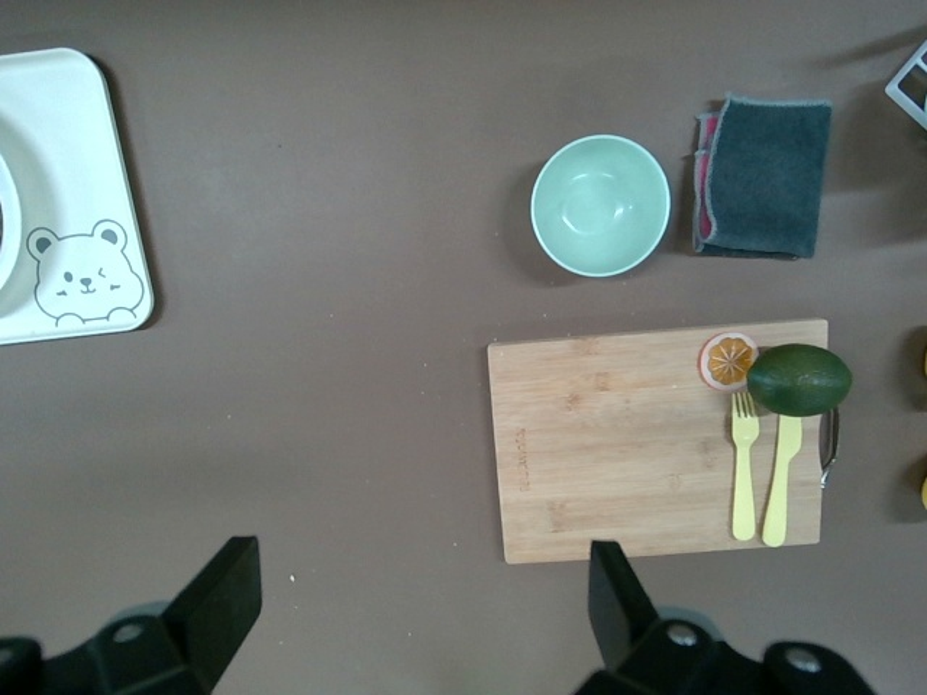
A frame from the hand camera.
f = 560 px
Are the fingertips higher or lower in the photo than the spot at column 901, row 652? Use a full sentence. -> The fingertips are higher in the photo.
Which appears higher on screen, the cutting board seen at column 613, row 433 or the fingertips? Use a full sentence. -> In the photo, the cutting board seen at column 613, row 433 appears higher than the fingertips.
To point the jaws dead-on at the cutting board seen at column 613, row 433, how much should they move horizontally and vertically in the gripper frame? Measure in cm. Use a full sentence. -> To line the gripper up with the cutting board seen at column 613, row 433 in its own frame, it should move 16.1 centimetres to the right and 7.0 centimetres down.
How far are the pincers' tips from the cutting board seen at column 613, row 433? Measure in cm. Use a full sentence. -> The distance separating the cutting board seen at column 613, row 433 from the fingertips is 43.0 centimetres.
